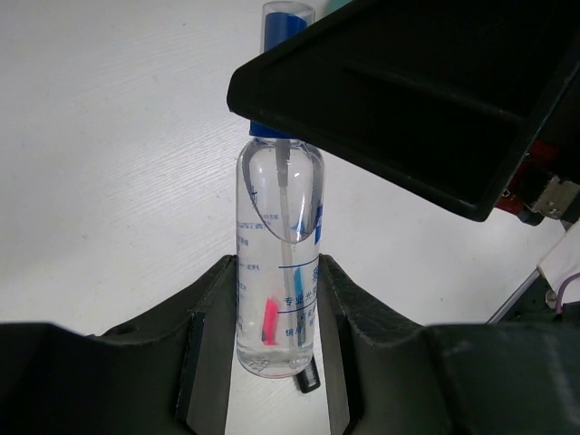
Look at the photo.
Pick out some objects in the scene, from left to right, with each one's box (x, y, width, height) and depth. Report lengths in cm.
1. pink marker: [262, 298, 16, 47], 12.9 cm
2. black marker: [295, 355, 26, 38], 38.3 cm

